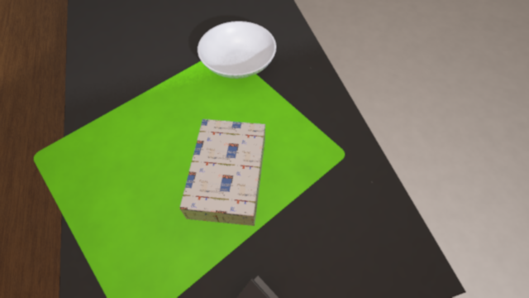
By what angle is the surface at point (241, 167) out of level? 0 deg
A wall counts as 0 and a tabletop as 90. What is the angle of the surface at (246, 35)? 43 deg
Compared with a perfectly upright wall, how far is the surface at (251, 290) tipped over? 54 deg
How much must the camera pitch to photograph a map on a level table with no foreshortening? 31 deg
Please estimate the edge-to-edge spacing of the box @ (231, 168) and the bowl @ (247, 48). 0.113 metres
